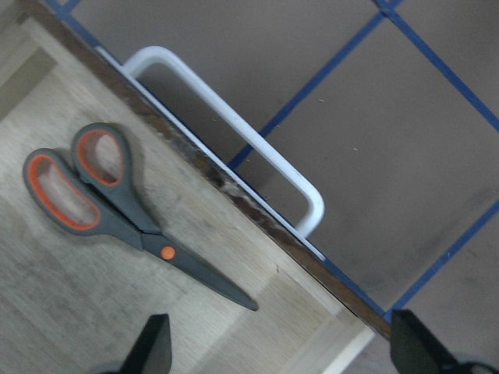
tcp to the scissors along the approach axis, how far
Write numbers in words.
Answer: One hundred one millimetres.
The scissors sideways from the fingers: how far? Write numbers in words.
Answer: Left: one hundred nineteen millimetres.
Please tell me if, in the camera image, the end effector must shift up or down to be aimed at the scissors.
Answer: Up.
